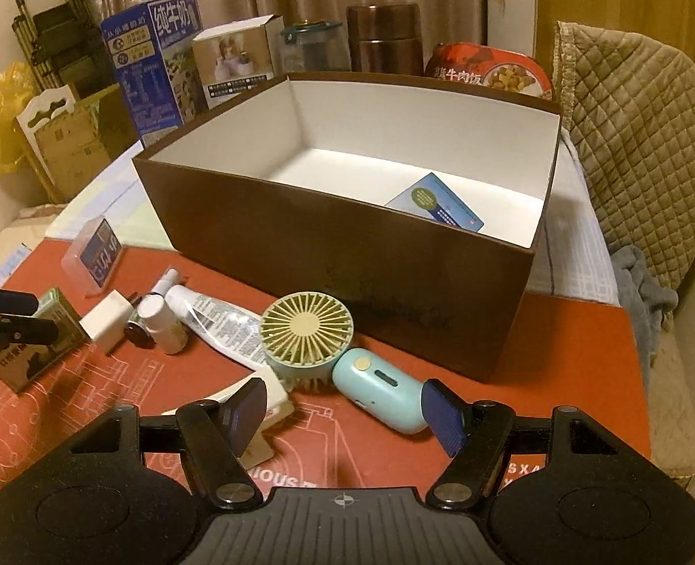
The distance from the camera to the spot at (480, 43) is 43.6 in.
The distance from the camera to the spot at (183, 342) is 11.1 in.
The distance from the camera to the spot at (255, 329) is 11.0 in.
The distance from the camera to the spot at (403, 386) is 8.3 in.
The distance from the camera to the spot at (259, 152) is 17.4 in.
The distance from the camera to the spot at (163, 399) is 9.9 in.
